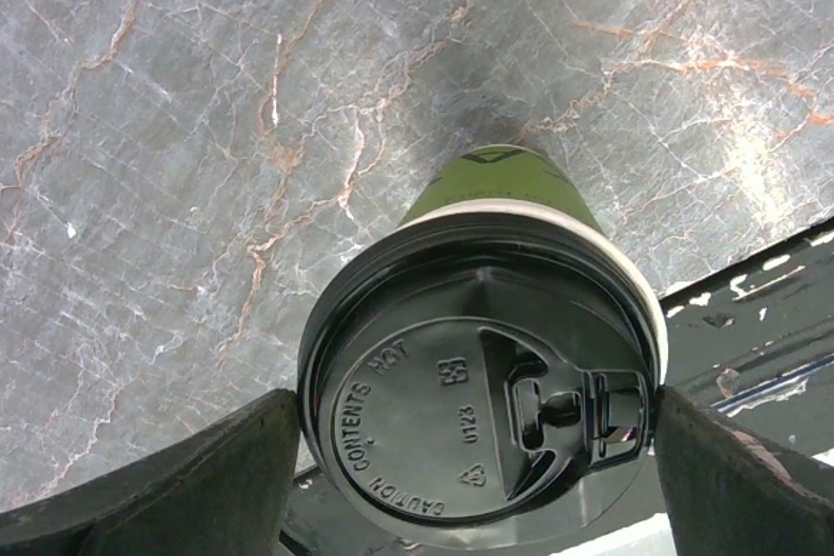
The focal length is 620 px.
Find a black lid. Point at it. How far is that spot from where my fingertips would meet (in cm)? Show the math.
Where the fingertips would meet: pixel (472, 403), depth ≈ 14.9 cm
Black lid: pixel (477, 375), depth ≈ 12.9 cm
Forward = object depth − fingertip depth = 12.9 − 14.9 = -2.0 cm
Right of the fingertips ≈ 0.1 cm
Down from the fingertips ≈ -0.8 cm
Straight-line distance = √(forward² + right² + down²) = √((-2.0)² + 0.1² + (-0.8)²) = 2.2 cm
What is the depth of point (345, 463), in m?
0.137
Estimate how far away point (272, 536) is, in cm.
12.9
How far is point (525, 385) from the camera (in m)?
0.131
